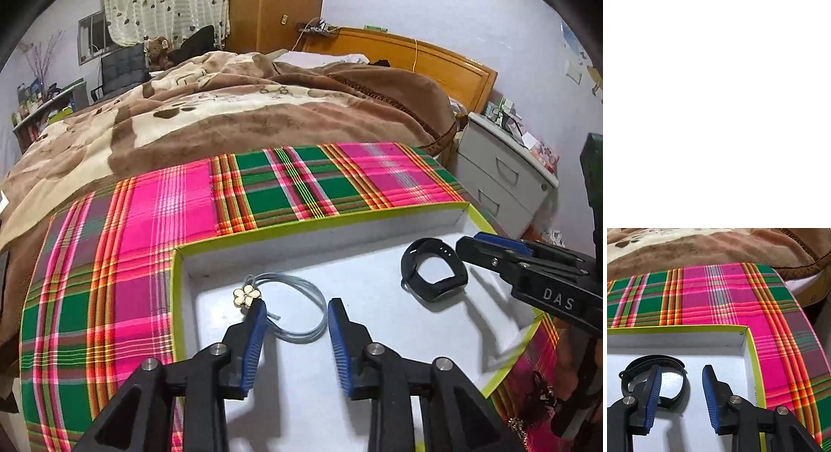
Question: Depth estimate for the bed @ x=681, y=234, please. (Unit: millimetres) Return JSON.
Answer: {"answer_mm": 543}

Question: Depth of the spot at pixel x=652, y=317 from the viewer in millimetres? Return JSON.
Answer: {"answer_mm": 204}

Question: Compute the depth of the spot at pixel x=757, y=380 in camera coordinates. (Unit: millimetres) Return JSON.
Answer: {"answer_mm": 131}

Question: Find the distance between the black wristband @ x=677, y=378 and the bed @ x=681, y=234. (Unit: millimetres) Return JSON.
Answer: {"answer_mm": 625}

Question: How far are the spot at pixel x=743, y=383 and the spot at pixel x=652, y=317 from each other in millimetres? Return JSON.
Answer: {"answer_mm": 147}

